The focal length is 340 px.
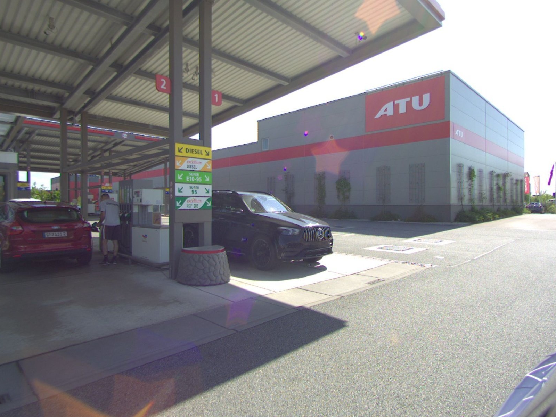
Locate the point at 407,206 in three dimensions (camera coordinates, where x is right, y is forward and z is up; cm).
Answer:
(874, 2378, 11)

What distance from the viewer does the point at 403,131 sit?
24.0 metres

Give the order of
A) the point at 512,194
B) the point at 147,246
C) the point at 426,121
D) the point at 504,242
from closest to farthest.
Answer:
the point at 147,246 → the point at 504,242 → the point at 426,121 → the point at 512,194

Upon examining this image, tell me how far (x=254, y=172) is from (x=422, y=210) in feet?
54.8

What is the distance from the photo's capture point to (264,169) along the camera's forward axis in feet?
109

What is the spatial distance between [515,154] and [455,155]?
60.0ft

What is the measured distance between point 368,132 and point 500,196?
41.8ft

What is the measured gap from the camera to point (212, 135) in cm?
722

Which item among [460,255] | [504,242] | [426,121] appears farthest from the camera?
[426,121]

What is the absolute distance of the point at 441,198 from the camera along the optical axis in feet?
73.6

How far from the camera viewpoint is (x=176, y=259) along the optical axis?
21.5 ft

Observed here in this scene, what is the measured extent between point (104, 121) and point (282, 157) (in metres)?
19.0

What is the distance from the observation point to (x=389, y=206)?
82.2 ft

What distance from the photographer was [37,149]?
28.9 meters

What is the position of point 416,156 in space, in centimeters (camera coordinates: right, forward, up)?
(916, 2347, 331)

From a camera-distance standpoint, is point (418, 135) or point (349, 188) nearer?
point (418, 135)

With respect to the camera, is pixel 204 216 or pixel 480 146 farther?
pixel 480 146

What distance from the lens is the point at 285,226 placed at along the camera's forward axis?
7512 millimetres

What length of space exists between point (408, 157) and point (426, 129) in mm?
1994

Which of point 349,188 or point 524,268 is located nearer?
point 524,268

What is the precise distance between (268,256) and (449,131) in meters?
18.9

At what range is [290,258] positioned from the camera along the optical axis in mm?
7343

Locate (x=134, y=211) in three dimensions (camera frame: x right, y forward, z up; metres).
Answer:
(-3.56, 8.36, -0.08)
